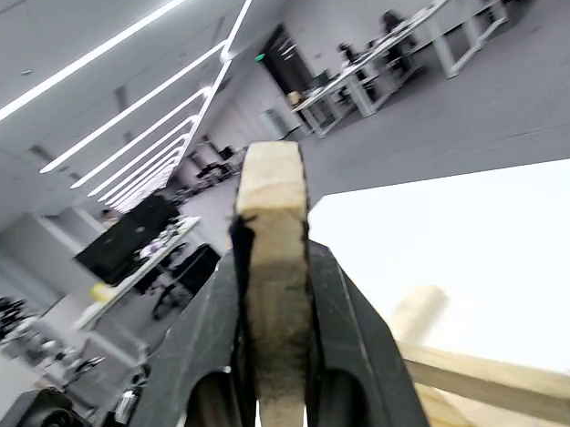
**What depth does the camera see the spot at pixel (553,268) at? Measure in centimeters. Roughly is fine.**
It's about 27 centimeters away.

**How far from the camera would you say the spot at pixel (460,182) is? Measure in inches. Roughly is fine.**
Roughly 19 inches.

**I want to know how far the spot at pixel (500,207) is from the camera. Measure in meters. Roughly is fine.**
Somewhere near 0.38 meters.

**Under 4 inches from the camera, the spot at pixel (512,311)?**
No.

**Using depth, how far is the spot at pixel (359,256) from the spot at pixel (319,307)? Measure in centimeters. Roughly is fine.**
I'd say 46 centimeters.

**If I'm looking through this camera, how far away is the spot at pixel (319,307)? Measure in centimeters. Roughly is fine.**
6 centimeters from the camera.

